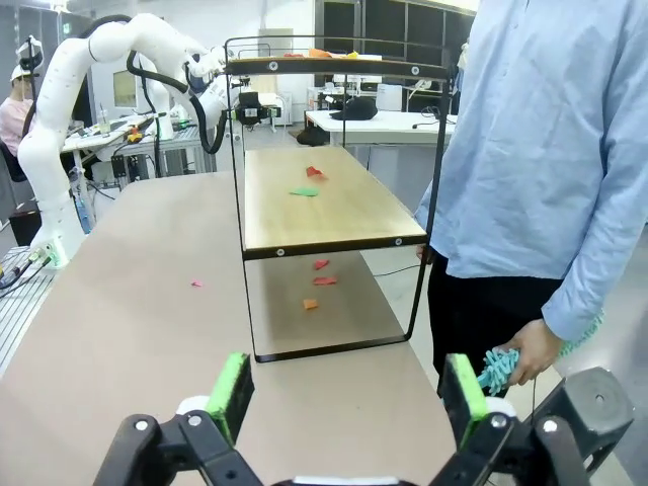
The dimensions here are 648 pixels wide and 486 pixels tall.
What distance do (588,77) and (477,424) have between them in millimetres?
457

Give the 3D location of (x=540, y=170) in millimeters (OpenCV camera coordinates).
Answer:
(301, -110, 420)

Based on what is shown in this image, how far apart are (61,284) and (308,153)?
1.936ft

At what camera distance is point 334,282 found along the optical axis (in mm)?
566

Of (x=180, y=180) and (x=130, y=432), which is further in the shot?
(x=180, y=180)

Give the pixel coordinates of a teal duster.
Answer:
[498,368]

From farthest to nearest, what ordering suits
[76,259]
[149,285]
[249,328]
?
1. [76,259]
2. [149,285]
3. [249,328]

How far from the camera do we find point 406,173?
2100 millimetres

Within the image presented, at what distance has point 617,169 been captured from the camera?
1.099 ft

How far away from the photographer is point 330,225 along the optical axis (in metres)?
0.373

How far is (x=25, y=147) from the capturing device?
2.259ft

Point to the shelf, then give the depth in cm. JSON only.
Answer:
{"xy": [315, 208], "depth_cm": 41.3}

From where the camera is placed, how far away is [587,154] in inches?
14.47

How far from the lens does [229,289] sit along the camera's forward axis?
1.918 ft

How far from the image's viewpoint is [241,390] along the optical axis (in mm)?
119

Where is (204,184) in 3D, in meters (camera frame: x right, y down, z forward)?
(-0.341, -0.211, 1.096)

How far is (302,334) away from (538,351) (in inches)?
13.40

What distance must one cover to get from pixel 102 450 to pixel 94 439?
22 mm

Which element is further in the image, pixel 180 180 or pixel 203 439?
pixel 180 180
